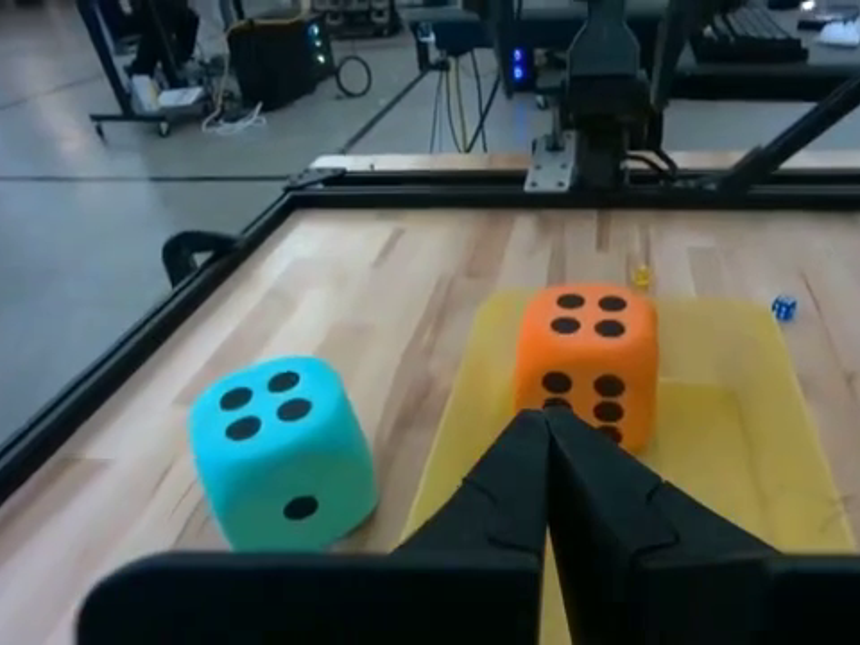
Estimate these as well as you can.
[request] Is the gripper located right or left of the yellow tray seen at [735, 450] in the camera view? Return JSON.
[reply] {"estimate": "left"}
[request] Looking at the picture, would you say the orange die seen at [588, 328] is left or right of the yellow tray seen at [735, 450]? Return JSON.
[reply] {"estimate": "left"}
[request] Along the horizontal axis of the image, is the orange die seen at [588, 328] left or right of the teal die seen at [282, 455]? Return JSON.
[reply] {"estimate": "right"}
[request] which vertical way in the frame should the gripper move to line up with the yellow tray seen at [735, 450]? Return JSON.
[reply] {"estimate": "down"}
